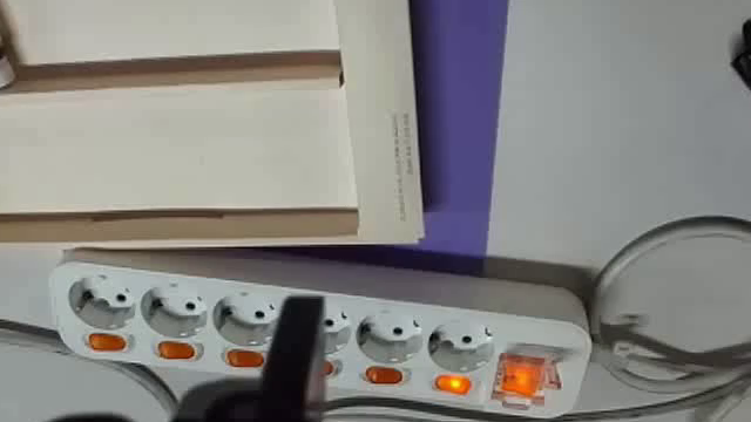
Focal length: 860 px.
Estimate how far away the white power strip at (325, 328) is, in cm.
49.9
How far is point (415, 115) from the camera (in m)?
0.465
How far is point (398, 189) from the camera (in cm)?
47.7
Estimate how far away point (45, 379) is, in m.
0.574
